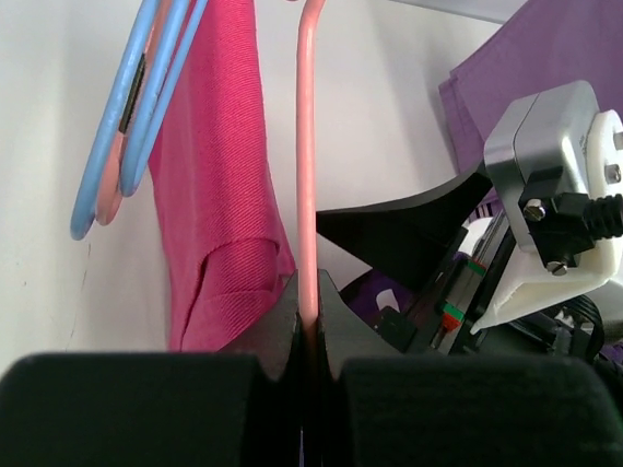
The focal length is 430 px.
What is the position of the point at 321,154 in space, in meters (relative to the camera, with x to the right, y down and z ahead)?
(0.012, -0.094, 0.510)

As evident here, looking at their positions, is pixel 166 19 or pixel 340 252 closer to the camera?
pixel 166 19

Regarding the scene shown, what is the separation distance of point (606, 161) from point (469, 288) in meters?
0.061

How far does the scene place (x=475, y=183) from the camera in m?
0.204

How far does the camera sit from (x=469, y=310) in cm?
15.8

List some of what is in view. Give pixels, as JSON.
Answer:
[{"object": "pink hanger", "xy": [306, 161]}]

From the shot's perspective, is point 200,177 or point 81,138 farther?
point 81,138

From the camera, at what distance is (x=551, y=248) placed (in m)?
0.122

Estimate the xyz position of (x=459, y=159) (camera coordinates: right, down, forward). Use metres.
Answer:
(0.195, -0.098, 0.559)

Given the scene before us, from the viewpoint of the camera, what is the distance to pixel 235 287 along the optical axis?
0.642ft

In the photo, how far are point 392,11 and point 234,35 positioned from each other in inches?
19.64

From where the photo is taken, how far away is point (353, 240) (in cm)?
26.7

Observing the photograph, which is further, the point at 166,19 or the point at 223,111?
the point at 223,111

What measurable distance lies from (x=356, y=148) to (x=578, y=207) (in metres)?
0.427

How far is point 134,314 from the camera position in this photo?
1.275ft

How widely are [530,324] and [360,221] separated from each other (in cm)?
10.8

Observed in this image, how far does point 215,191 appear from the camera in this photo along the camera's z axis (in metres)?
0.206

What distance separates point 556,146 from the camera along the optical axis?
121mm
